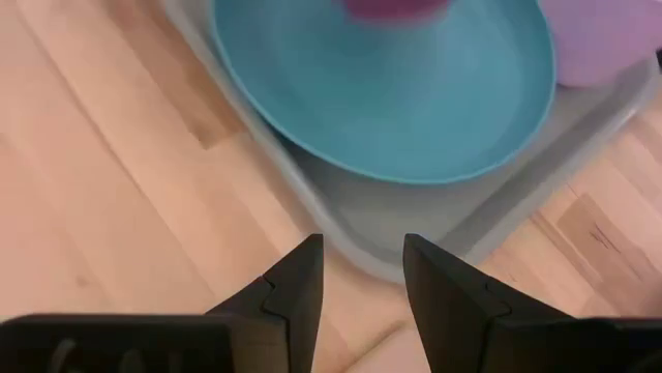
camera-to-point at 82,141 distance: 198 mm.
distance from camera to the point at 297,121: 217 mm.
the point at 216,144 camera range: 215 mm.
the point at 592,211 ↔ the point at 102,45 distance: 371 mm.
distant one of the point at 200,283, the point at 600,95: The point at 600,95.
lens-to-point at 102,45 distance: 219 mm.
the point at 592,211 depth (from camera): 258 mm.
